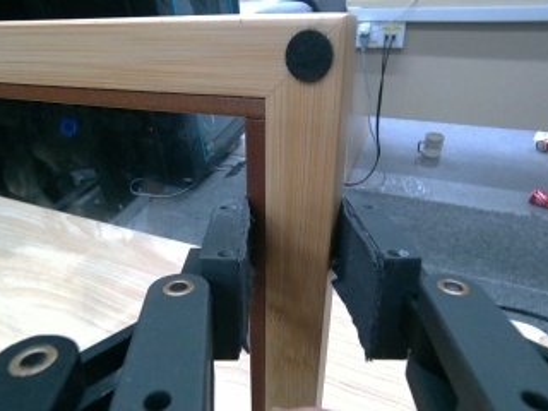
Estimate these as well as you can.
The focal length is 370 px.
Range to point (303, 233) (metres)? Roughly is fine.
It's 0.10 m away.
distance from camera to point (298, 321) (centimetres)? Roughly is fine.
Depth: 11 cm.
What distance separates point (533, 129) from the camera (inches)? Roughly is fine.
The camera is 50 in from point (533, 129).
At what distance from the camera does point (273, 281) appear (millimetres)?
About 106 mm from the camera.
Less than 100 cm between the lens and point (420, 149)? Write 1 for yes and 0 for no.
0
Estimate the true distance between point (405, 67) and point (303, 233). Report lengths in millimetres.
About 1400 mm.
